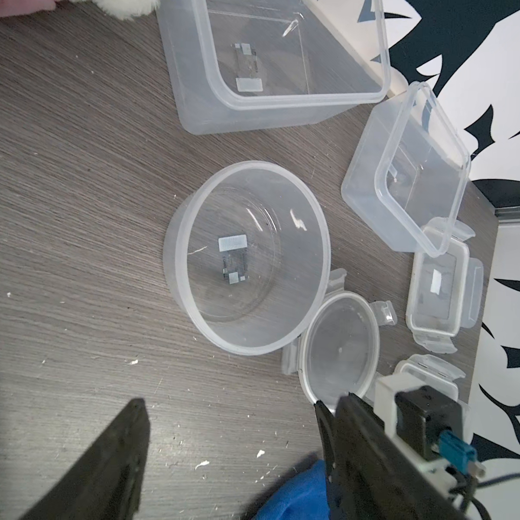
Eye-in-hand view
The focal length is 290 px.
Input: Along the direction of approach, how far does the blue cloth at <299, 501> lie ahead of the tips, in centimeters? Just the number.
Output: 12.6
Input: Sideways adjustment for the blue cloth at <299, 501>, in centimeters? Just the number. Positive means right.
Output: 8.0
